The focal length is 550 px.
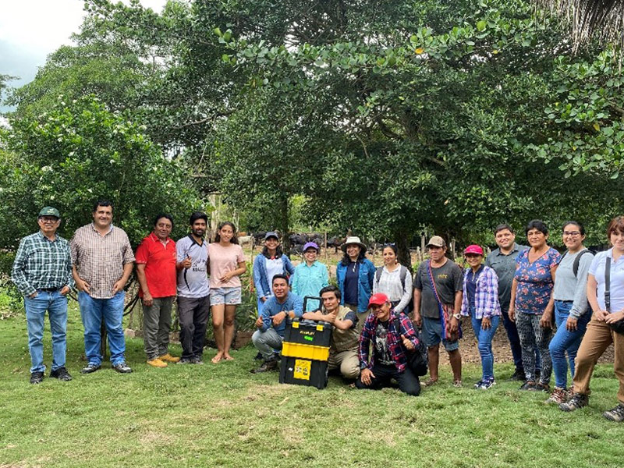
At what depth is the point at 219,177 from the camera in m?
9.85

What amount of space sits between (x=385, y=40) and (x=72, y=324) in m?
7.61

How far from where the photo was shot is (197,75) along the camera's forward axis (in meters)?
9.44

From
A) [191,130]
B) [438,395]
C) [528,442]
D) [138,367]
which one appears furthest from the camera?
[191,130]

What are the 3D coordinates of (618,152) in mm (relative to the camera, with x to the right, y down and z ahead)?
(3275, -872, 5833)

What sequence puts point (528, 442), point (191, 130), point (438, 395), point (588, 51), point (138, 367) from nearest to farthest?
1. point (528, 442)
2. point (438, 395)
3. point (138, 367)
4. point (588, 51)
5. point (191, 130)

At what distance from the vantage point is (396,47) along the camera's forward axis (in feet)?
24.4

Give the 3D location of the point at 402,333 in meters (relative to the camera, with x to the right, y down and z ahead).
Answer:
(0.88, 0.97, 5.37)

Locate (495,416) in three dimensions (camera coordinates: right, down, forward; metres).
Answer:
(1.48, 1.48, 4.42)

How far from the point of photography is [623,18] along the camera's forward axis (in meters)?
4.50

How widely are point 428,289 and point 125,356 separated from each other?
384 cm

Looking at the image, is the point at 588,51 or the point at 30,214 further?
the point at 588,51

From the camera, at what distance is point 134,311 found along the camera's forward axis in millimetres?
9183

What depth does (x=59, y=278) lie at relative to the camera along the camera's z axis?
5.58m

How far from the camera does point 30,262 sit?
215 inches

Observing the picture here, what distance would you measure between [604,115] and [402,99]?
2.43 meters

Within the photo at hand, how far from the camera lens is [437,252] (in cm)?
549

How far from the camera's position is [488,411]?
459cm

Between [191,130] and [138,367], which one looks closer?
[138,367]

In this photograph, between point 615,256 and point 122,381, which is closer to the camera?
point 615,256

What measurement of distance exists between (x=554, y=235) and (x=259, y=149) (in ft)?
14.9

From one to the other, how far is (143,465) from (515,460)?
94.8 inches

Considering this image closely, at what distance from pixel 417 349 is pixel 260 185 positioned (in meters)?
4.12
